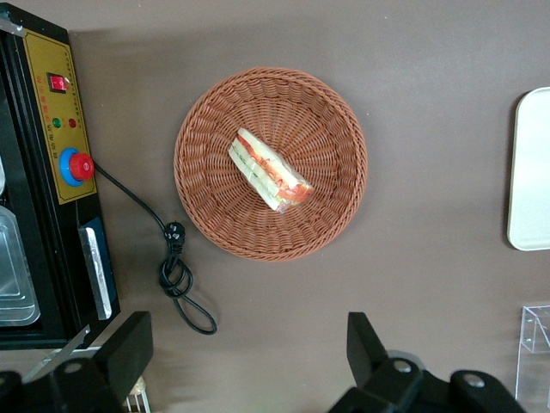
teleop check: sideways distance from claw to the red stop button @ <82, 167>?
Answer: Left: 27.8 cm
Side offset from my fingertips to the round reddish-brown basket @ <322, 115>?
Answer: Right: 8.5 cm
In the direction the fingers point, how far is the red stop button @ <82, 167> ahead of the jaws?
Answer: Around 34.8 cm
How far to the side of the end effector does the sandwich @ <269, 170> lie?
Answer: Right: 0.3 cm
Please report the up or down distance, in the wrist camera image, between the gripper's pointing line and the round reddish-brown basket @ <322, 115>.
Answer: Up: 13.9 cm
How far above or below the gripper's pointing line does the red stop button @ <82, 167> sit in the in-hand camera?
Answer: Up: 6.1 cm
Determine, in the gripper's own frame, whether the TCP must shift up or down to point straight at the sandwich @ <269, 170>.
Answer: Up
